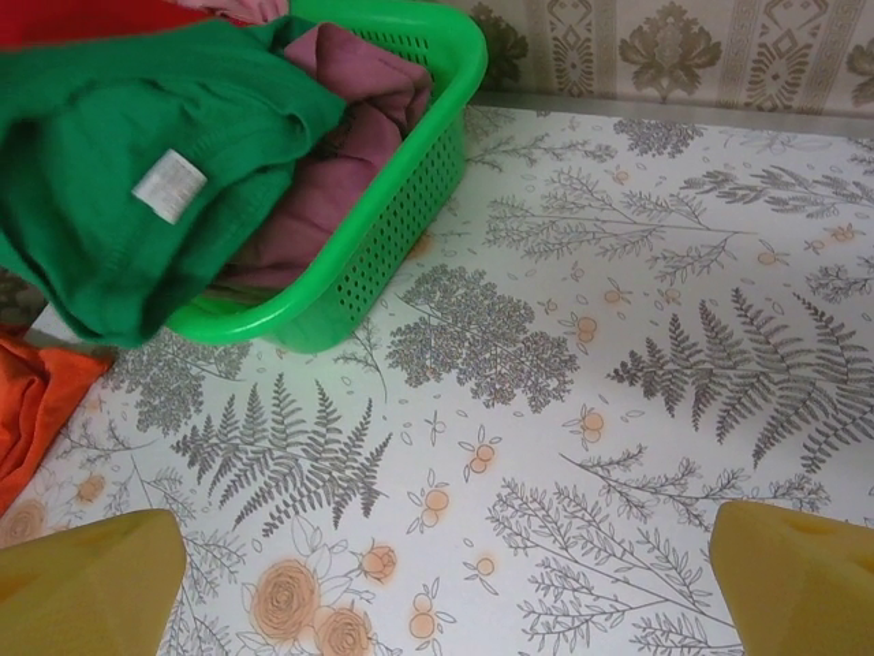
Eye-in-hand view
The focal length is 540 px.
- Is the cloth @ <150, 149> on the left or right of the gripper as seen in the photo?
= left
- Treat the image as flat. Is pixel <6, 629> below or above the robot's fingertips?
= below
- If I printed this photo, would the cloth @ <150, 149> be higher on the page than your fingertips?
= yes
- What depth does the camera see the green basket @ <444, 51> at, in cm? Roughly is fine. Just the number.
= 35
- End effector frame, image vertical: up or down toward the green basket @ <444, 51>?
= up
